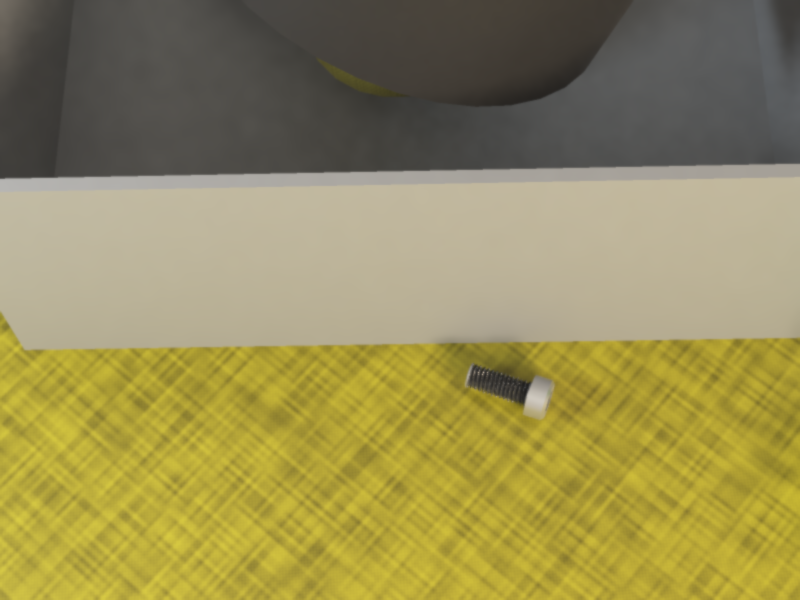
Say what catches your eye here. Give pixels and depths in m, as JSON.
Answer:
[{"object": "bolt", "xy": [513, 389], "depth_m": 0.556}]

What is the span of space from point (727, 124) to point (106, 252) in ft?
0.85

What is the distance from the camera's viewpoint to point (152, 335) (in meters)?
0.57

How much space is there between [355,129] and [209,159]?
0.199ft

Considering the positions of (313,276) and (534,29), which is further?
(313,276)

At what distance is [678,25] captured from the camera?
636 mm

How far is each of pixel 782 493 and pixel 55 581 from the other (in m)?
0.26

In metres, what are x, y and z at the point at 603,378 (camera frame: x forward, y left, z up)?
(0.570, -0.077, -0.030)

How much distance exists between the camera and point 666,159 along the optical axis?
60.7 cm

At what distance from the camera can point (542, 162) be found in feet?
2.00

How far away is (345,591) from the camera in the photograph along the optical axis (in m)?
0.54

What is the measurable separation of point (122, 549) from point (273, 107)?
19.3cm

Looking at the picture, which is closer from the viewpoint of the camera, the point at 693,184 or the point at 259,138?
the point at 693,184

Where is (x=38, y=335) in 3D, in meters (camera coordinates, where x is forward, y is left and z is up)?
(0.571, 0.137, -0.013)

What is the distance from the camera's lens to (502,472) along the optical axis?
1.820 feet

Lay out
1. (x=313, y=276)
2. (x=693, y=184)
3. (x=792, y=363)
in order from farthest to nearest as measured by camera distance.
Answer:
(x=792, y=363) → (x=313, y=276) → (x=693, y=184)

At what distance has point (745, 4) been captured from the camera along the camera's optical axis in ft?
2.10

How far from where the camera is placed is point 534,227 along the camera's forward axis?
0.50 metres
